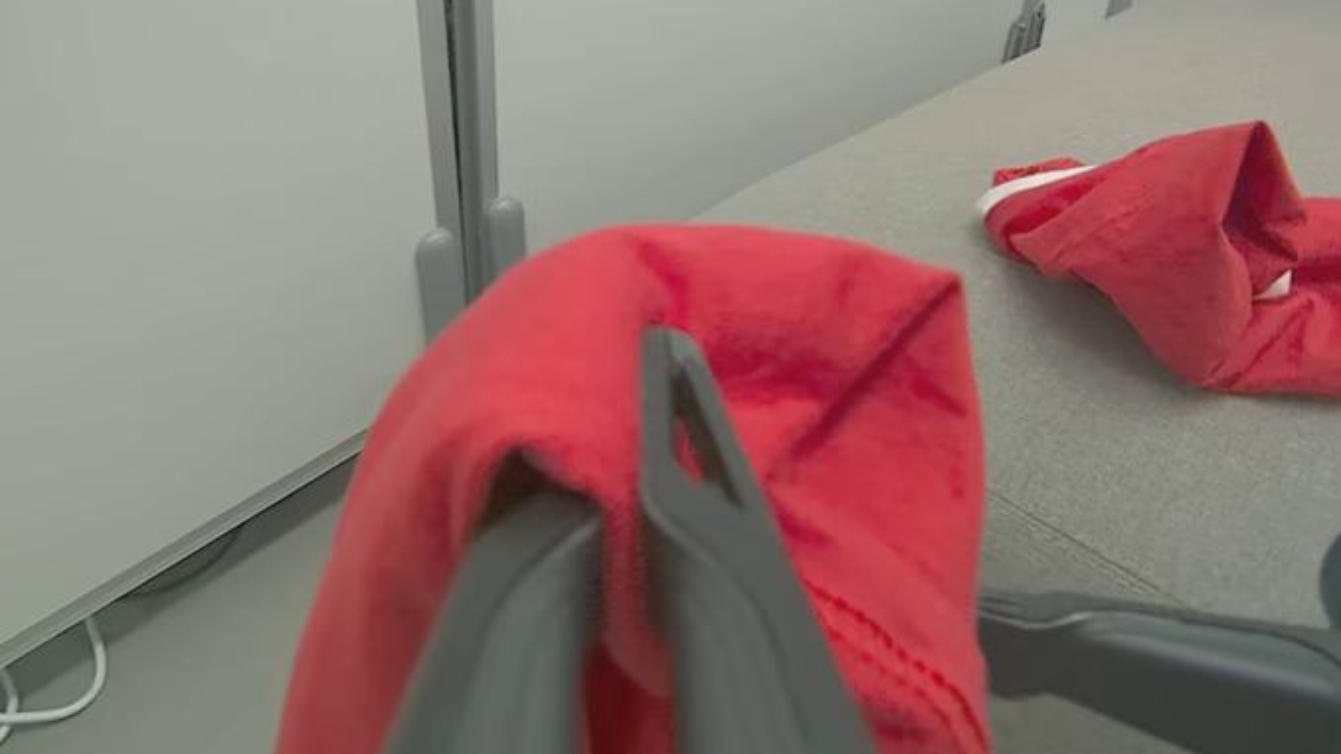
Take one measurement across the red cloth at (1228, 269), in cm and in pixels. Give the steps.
Actual size ≈ 10.3 cm
Opposite edges: (1175, 368), (1286, 165)
Apparent size = √((1286 − 1175)² + (368 − 165)²) = 231 px
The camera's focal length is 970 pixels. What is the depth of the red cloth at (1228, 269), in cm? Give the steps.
Depth = focal length × actual size ÷ apparent size = 970 × 10.3 ÷ 231 = 43.3 cm
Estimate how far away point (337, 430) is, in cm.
82.4
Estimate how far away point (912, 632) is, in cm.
10.4
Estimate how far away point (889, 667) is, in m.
0.10
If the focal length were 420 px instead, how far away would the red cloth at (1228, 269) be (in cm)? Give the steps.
Depth = focal length × actual size ÷ apparent size = 420 × 10.3 ÷ 231 = 18.7 cm
